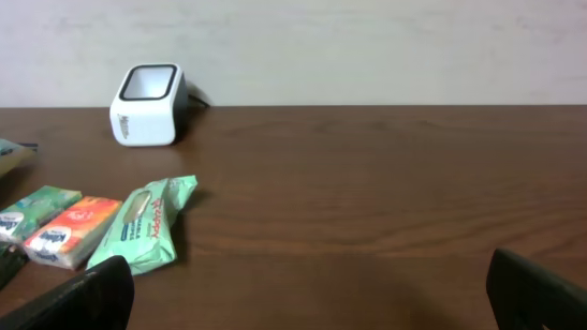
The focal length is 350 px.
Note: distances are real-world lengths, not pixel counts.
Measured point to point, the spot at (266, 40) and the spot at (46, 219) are 38.9 cm apart.
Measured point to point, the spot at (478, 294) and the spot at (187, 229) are 27.1 cm apart.
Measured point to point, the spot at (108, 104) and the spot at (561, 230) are 69.3 cm apart.
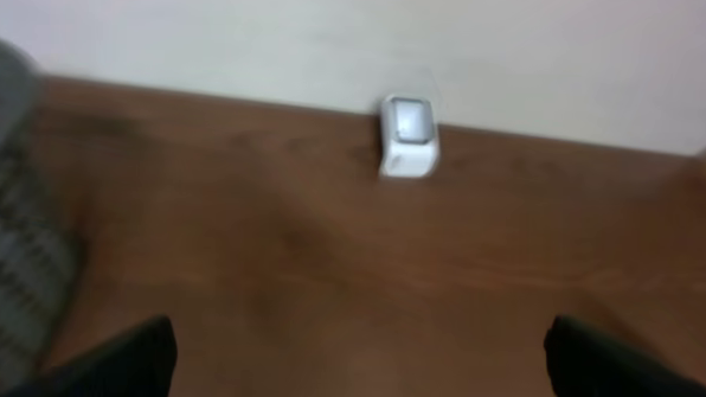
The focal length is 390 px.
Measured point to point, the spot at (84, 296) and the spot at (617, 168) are 99.7 cm apart.
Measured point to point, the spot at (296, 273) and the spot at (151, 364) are 44.9 cm apart.
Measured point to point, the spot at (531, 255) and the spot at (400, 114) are 32.2 cm apart.
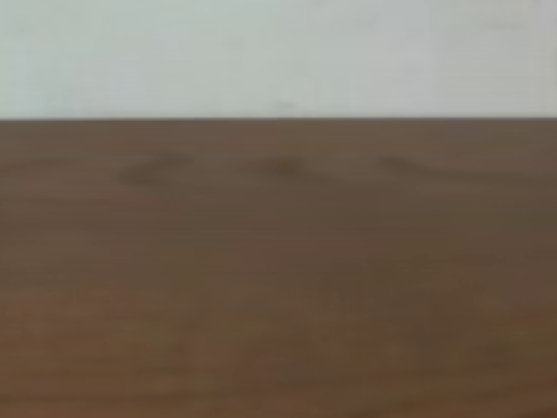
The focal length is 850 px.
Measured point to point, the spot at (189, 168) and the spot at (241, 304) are 14.7 cm apart.
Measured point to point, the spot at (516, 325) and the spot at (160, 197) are 20.4 cm apart.
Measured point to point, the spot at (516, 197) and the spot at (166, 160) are 20.8 cm apart.
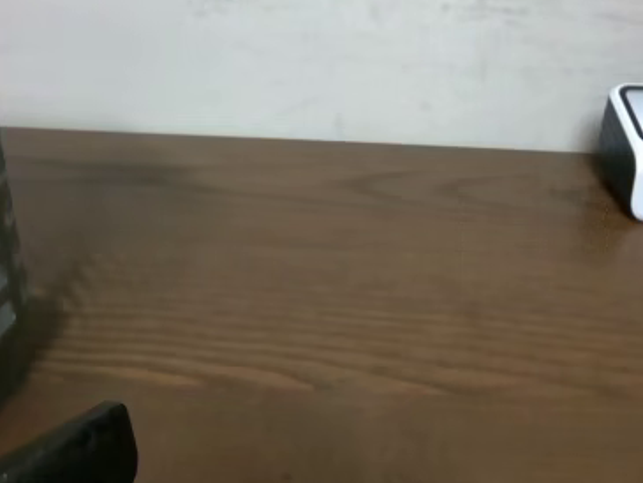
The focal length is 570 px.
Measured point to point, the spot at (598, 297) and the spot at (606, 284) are 1.8 cm apart.
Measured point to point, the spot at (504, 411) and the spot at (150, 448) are 17.9 cm apart.
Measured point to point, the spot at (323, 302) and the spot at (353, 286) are 2.6 cm apart.
